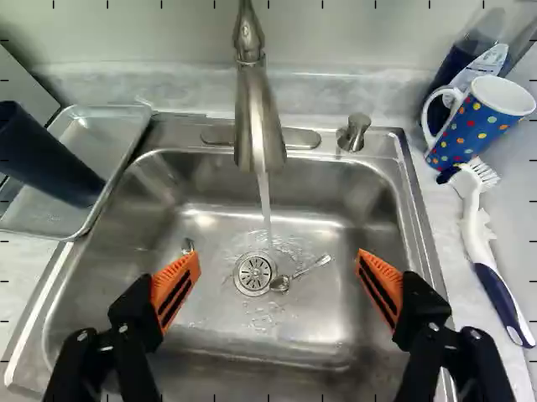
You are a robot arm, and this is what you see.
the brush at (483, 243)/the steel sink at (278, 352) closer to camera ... The brush.
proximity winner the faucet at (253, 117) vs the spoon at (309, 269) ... The faucet.
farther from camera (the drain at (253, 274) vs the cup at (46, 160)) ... The drain.
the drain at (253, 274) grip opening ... 9.8 centimeters.
